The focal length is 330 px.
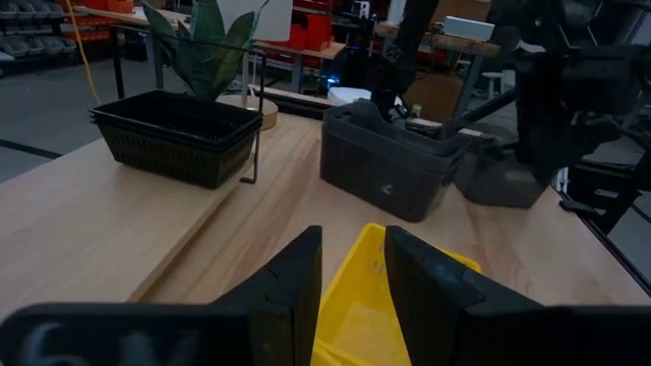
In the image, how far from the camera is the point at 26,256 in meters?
0.27

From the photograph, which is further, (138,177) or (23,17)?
(23,17)

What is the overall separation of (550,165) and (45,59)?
15.665 ft

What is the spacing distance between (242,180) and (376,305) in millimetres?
272

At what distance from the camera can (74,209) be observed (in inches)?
12.89

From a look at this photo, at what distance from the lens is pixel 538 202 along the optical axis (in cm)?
60.7

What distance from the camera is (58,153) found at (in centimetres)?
215.3

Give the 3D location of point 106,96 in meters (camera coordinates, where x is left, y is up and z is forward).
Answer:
(2.060, 0.840, 3.026)

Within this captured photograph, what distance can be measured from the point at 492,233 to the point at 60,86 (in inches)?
161.68

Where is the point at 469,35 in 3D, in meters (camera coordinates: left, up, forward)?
(-0.939, 1.008, 2.174)

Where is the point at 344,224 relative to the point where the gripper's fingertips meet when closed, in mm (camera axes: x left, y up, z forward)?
(-11, -31, 332)

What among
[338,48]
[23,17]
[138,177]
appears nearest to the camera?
[138,177]

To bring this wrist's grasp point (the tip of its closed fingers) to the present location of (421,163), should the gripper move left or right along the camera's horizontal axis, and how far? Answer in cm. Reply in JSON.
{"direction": "right", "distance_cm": 10.8}

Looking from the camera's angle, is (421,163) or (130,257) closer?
(130,257)

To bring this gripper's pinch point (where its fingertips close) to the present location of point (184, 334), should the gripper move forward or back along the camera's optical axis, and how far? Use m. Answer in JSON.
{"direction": "back", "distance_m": 0.076}

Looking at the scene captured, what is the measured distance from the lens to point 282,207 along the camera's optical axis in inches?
17.68

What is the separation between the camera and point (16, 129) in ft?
7.64

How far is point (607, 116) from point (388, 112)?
1.285 ft

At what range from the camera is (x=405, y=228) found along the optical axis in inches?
18.02

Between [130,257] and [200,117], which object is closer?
[130,257]

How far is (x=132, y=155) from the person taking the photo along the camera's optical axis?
1.273 feet

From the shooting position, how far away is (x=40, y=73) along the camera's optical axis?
344.1cm

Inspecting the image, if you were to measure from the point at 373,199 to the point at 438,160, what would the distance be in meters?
0.12

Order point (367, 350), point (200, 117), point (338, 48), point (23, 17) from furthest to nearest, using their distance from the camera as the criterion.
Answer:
point (23, 17), point (338, 48), point (200, 117), point (367, 350)

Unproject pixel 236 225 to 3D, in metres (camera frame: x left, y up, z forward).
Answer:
(0.112, -0.047, 0.401)

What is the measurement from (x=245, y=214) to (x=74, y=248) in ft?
0.59

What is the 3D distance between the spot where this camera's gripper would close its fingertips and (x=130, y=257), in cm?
25.6
